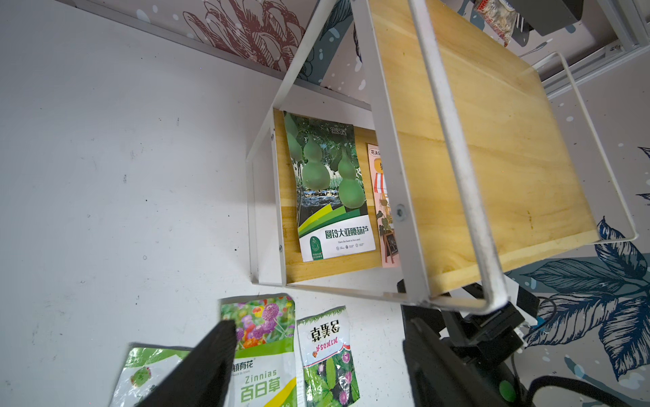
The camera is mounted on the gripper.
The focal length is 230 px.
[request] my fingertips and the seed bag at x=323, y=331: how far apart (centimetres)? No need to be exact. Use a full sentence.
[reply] The seed bag at x=323, y=331 is located 36 centimetres from the end effector's fingertips.
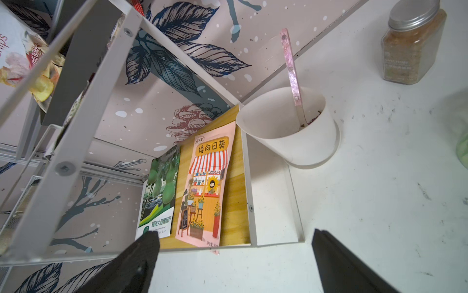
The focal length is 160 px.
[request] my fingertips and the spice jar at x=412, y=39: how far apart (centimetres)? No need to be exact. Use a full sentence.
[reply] The spice jar at x=412, y=39 is located 31 centimetres from the end effector's fingertips.
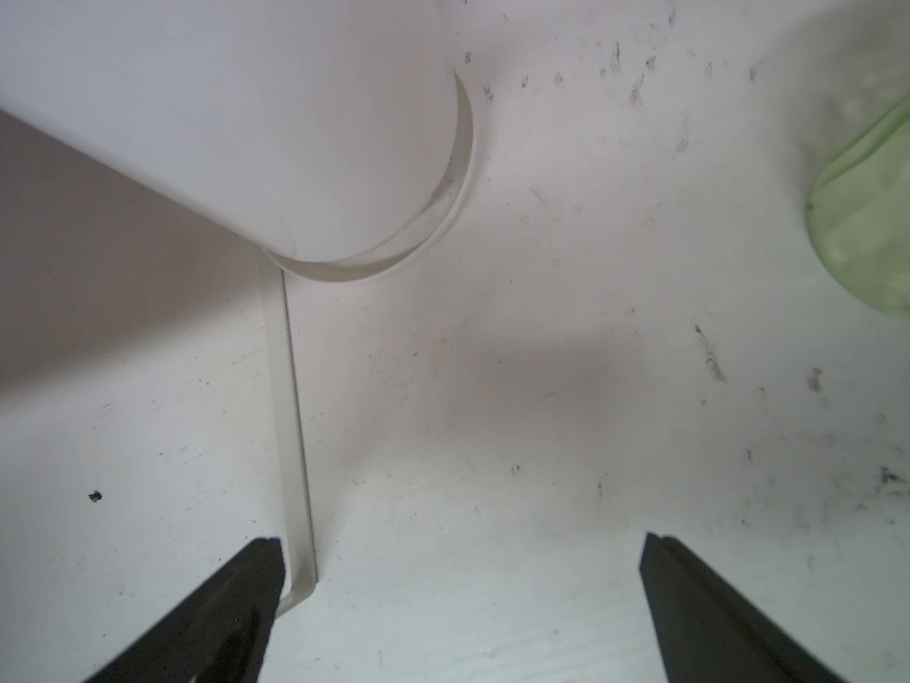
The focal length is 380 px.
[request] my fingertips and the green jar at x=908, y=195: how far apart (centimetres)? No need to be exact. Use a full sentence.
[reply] The green jar at x=908, y=195 is located 16 centimetres from the end effector's fingertips.
